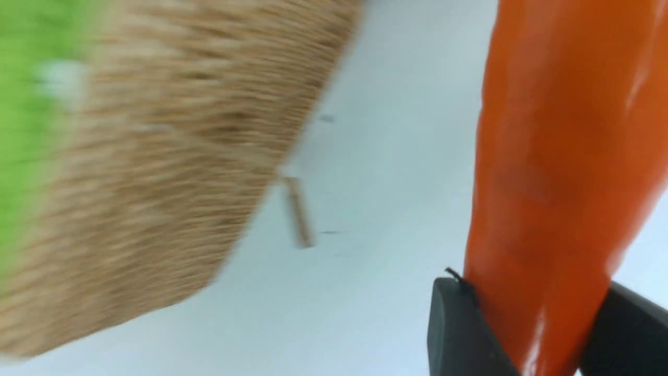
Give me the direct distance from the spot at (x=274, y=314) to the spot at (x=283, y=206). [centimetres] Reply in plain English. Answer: 6.5 centimeters
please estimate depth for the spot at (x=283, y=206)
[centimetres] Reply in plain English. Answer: It's about 26.6 centimeters away.
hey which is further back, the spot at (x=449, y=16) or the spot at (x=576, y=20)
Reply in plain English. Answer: I think the spot at (x=449, y=16).
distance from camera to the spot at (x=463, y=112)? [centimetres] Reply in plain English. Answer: It's about 22.1 centimeters away.
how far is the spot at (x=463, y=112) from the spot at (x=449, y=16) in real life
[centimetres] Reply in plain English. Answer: roughly 4.4 centimeters
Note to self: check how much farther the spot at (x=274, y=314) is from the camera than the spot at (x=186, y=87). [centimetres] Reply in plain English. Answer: 12.5 centimeters farther.
